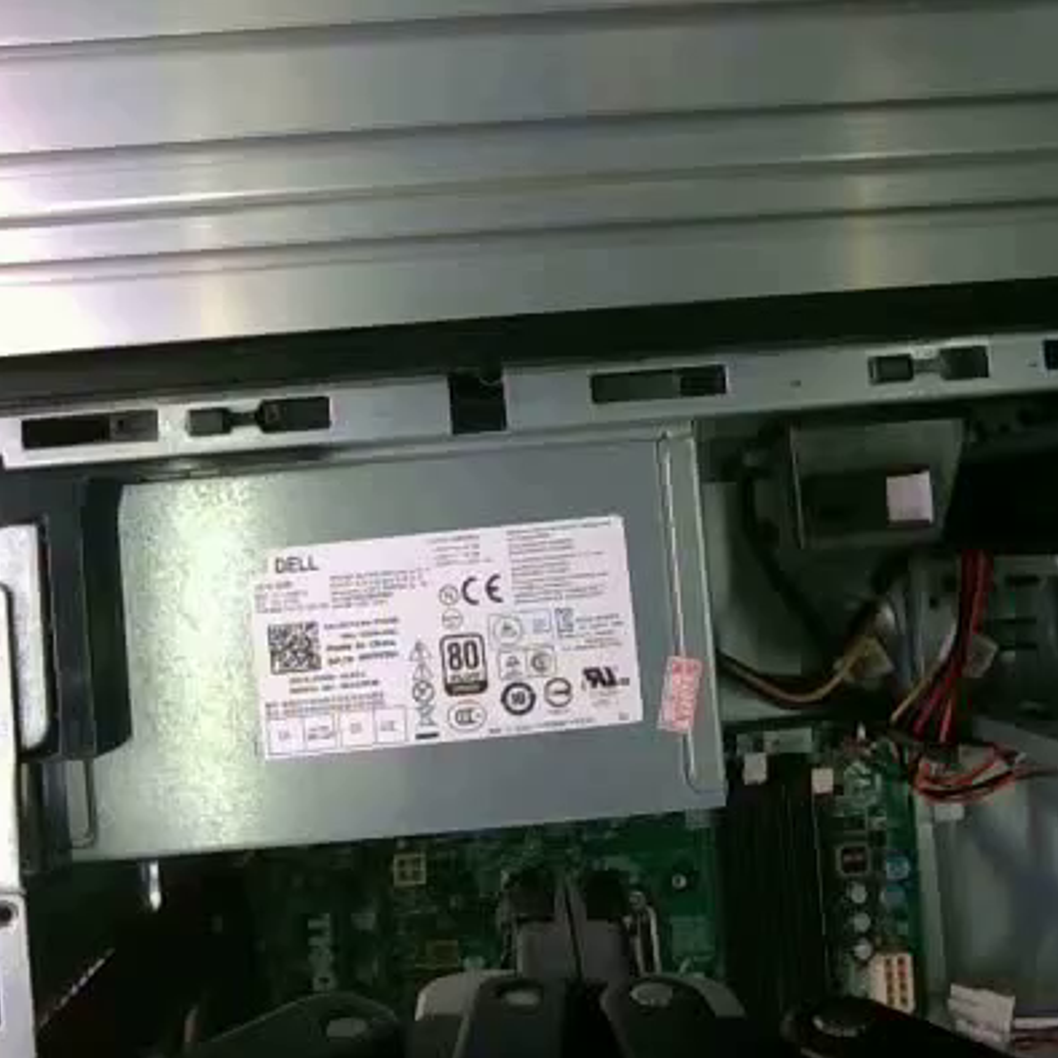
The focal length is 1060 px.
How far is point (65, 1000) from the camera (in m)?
0.221
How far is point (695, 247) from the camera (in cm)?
38.1
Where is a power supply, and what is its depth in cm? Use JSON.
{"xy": [424, 644], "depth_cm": 21.6}
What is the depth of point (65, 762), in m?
0.208
